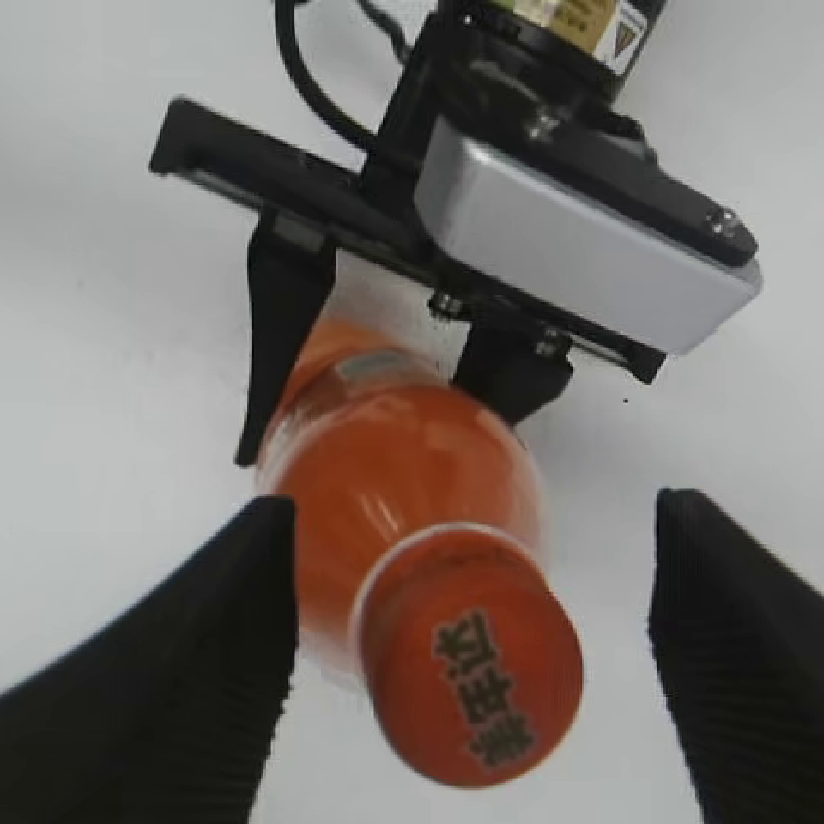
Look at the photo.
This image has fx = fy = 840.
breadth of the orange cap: 2.7cm
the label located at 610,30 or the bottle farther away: The label
